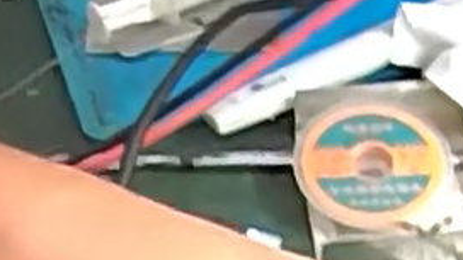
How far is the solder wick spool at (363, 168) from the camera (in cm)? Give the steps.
Edge pixels: (294, 168), (451, 168)
Real size ≈ 4.7 cm
Size in pixels = 451 - 294 = 157 px
Focal length ≈ 1130 px
Distance = focal length * real size / size in pixels = 1130 * 4.7 / 157 = 33.8 cm
